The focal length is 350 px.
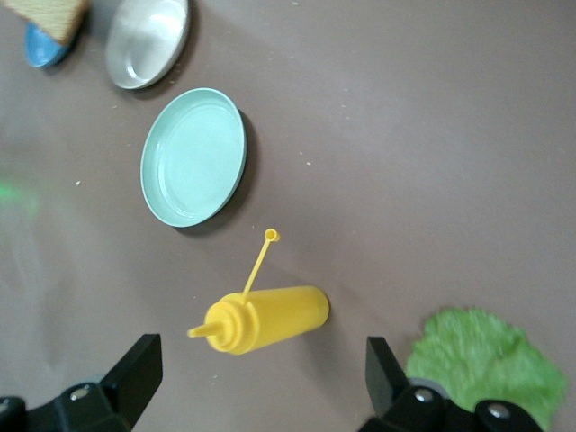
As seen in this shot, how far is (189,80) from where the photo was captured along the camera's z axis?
1.784ft

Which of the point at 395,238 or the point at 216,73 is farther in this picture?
the point at 216,73

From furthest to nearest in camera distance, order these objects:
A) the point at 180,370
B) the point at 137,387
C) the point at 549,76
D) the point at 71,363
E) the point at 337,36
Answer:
the point at 71,363 → the point at 180,370 → the point at 337,36 → the point at 549,76 → the point at 137,387

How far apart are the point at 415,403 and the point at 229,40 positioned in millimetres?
533

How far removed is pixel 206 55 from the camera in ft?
1.746

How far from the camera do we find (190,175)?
50.8cm

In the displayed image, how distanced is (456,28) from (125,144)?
530 millimetres

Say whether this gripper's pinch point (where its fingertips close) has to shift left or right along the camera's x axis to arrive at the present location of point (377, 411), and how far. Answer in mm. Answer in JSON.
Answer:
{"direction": "right", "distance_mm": 43}

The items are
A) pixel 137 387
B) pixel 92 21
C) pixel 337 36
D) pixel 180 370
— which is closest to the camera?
pixel 137 387

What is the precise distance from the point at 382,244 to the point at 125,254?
16.69 inches

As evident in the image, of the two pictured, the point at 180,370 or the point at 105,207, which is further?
the point at 105,207

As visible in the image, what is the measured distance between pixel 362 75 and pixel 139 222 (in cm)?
40.5

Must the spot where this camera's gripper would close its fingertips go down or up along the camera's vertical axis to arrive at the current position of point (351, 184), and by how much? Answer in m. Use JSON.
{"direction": "up", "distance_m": 0.096}

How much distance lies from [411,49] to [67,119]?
2.277 ft

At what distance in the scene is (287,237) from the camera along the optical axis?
418 mm

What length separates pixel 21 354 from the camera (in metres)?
0.694

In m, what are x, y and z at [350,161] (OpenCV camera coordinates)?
(0.067, -0.063, 0.390)

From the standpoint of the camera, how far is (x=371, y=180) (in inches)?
14.78

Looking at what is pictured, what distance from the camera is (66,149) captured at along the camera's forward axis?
70.9 cm

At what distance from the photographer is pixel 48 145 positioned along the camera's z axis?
0.748 metres

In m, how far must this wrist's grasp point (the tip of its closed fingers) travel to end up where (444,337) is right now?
0.217

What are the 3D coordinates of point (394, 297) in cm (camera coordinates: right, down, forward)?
(10.4, 8.0, 34.8)

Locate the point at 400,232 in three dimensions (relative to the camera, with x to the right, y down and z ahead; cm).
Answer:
(11.1, 1.5, 35.3)

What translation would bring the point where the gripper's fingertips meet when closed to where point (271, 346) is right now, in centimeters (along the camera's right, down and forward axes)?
(-1.2, 9.2, 24.7)

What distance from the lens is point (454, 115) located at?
1.121 feet

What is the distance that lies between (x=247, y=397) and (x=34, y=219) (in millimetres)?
625

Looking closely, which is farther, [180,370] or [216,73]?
[216,73]
